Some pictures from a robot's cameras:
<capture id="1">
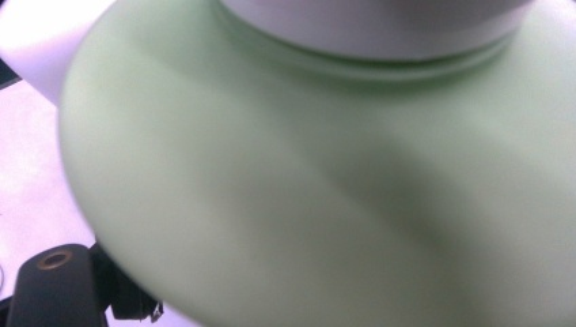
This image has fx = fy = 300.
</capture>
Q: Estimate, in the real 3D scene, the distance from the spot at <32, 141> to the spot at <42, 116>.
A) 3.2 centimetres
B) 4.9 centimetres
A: A) 3.2 centimetres
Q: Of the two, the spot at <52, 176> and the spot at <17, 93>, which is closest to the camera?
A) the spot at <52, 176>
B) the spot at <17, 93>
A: A) the spot at <52, 176>
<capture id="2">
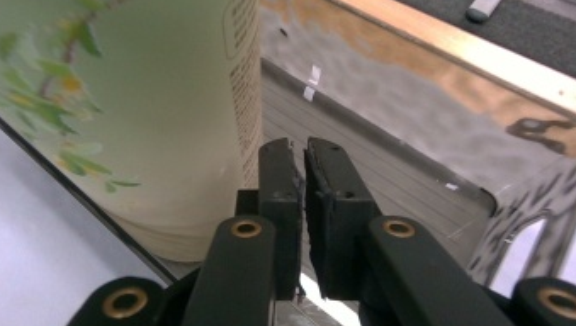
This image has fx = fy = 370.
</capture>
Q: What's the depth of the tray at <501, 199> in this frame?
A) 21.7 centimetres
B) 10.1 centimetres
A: A) 21.7 centimetres
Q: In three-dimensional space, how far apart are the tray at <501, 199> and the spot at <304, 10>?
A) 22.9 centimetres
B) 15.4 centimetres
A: B) 15.4 centimetres
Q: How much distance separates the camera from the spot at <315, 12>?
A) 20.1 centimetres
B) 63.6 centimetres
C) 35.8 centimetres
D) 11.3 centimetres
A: A) 20.1 centimetres
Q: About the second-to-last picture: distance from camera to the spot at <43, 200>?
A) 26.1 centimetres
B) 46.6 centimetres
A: A) 26.1 centimetres
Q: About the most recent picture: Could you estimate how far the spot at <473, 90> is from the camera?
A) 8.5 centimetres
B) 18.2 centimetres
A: B) 18.2 centimetres
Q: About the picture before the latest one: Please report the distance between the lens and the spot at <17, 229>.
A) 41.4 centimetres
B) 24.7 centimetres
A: B) 24.7 centimetres
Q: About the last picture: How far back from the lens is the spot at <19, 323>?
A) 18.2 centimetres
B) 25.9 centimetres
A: A) 18.2 centimetres
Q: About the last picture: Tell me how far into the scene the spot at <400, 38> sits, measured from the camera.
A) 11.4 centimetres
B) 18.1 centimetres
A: B) 18.1 centimetres
